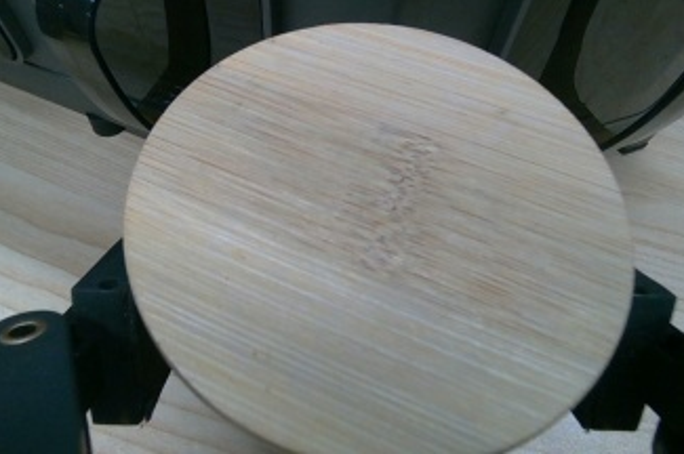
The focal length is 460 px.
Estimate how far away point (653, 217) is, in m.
0.184
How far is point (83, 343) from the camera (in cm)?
7.3
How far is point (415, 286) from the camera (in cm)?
6.4
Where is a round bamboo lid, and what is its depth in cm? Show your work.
Pixel: (377, 234)
Edge pixels: (125, 238), (630, 238)
Size in the image = 630 − 125 = 505 px
Physical size ≈ 7.4 cm
Depth = focal length × physical size ÷ size in the image = 460 × 7.4 ÷ 505 = 6.7 cm
